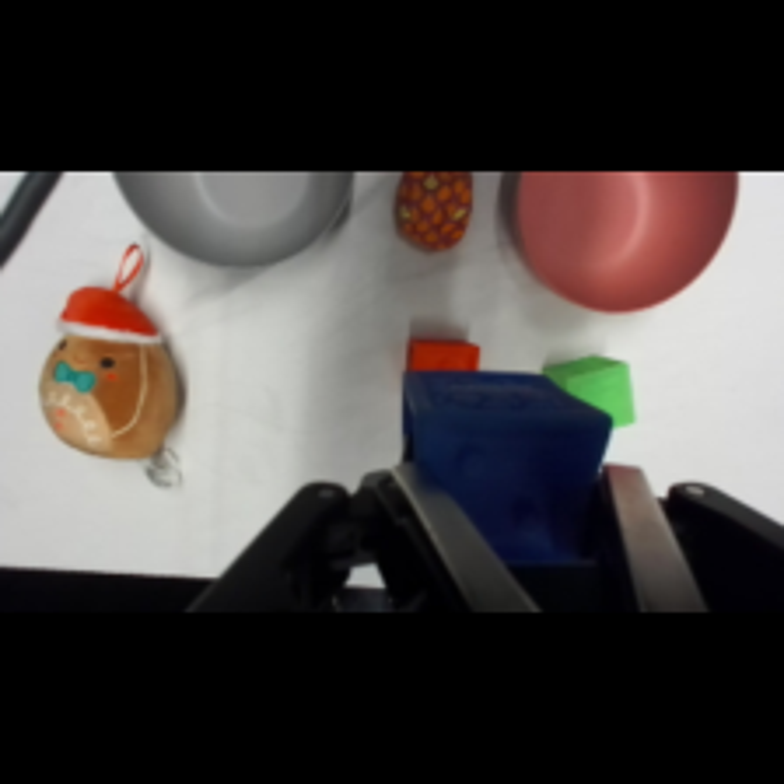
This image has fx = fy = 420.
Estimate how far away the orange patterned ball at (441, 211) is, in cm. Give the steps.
Physical span ≈ 5.9 cm
Opposite edges: (397, 211), (470, 211)
Apparent span = 470 - 397 = 73 px
Distance from the camera = focal length · physical span / apparent span = 420 · 5.9 / 73 = 33.9 cm
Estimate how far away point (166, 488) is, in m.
0.394
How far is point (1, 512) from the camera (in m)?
0.405
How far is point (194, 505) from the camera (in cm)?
41.7
